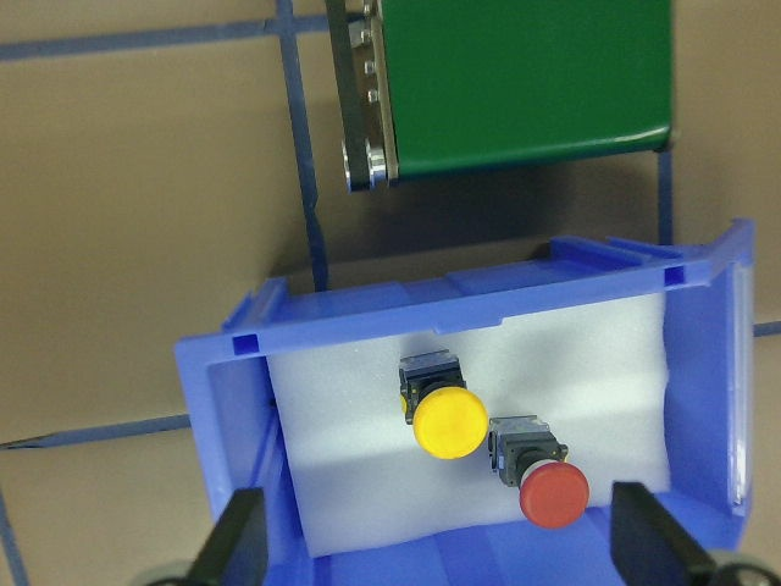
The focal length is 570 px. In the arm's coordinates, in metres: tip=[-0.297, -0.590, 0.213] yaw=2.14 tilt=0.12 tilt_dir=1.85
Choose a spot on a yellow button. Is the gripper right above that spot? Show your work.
Yellow button: pixel (452, 418)
Where the gripper would land: (376, 340)
Error right in the image ≈ 0.034 m
Error up in the image ≈ -0.029 m
Image right, in the arm's axes = (cos(yaw), sin(yaw)) = (cos(2.14), sin(2.14)) = (-0.539, 0.842)
Image up, in the arm's axes = (-sin(yaw), cos(yaw)) = (-0.842, -0.539)
Move = error right × image right + error up × image up = 0.034 × (-0.539, 0.842) + (-0.029) × (-0.842, -0.539) = (0.006, 0.044) m
New position = tip + move = (-0.297, -0.590) + (0.006, 0.044) = (-0.291, -0.546) m
Length of the move = √(0.006² + 0.044²) = 0.044 m
Lined up (within 0.02 m)? 0.044 ≥ 0.02, so no
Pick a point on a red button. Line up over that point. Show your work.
Red button: pixel (554, 493)
Where the gripper would land: (376, 340)
Error right in the image ≈ 0.091 m
Error up in the image ≈ -0.076 m
Image right, in the arm's axes = (cos(yaw), sin(yaw)) = (cos(2.14), sin(2.14)) = (-0.539, 0.842)
Image up, in the arm's axes = (-sin(yaw), cos(yaw)) = (-0.842, -0.539)
Move = error right × image right + error up × image up = 0.091 × (-0.539, 0.842) + (-0.076) × (-0.842, -0.539) = (0.015, 0.118) m
New position = tip + move = (-0.297, -0.590) + (0.015, 0.118) = (-0.282, -0.472) m
Length of the move = √(0.015² + 0.118²) = 0.119 m
Lined up before moving (within 0.02 m)? 0.119 ≥ 0.02, so no
